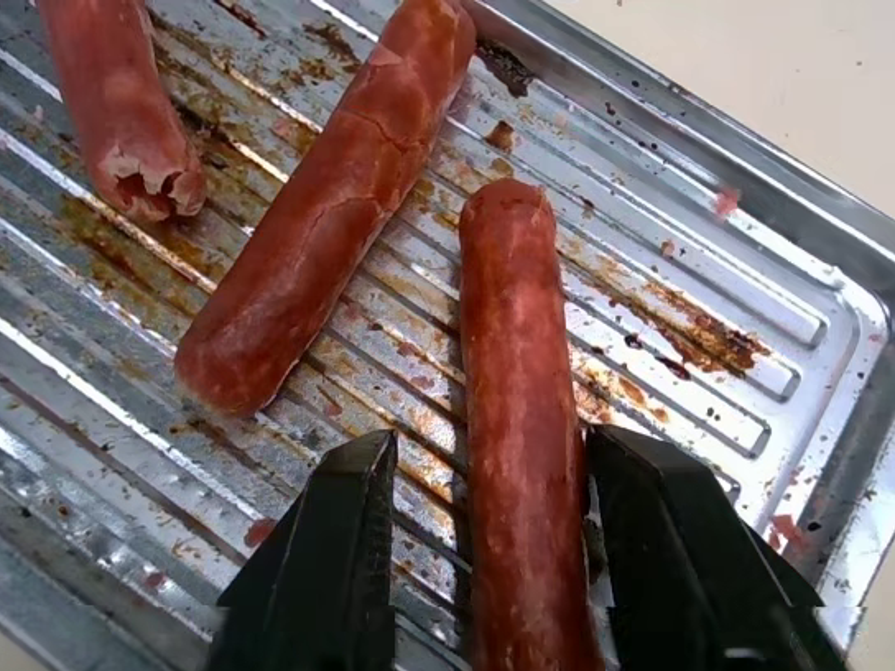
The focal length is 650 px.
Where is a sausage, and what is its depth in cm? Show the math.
Location: (514, 495)
Opposite edges: (468, 486), (584, 482)
Apparent span = sqrt((584 - 468)**2 + (486 - 482)**2) = 116 px
Real span ~ 1.8 cm
Distance from the camera = focal length * real span / apparent span = 650 * 1.8 / 116 = 10.1 cm
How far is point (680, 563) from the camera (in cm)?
6.5
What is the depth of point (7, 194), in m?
0.116
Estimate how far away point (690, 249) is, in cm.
13.2
